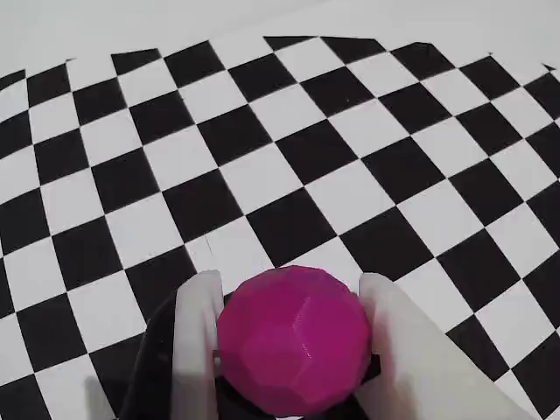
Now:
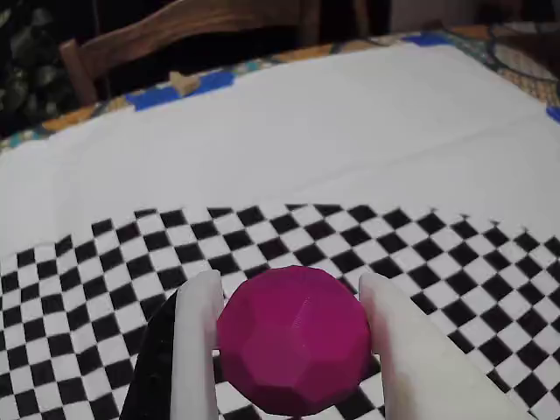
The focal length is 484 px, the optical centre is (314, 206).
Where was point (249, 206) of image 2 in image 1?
[192, 43]
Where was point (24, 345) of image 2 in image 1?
out of view
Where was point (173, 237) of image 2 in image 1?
[40, 124]
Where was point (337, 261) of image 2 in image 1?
[376, 166]
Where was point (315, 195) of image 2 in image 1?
[324, 21]
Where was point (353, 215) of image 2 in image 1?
[404, 63]
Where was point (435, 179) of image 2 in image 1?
[534, 17]
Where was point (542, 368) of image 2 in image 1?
out of view
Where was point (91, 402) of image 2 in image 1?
out of view
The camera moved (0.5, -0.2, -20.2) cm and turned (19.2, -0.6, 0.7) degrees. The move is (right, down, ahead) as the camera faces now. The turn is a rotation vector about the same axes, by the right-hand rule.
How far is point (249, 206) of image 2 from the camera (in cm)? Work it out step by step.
In image 1: (192, 43)
Lens distortion: too large to triangulate
Estimated depth ≈ 39.5 cm
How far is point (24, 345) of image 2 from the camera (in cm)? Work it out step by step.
In image 1: out of view, so can't triangulate
Estimated depth ≈ 27.0 cm
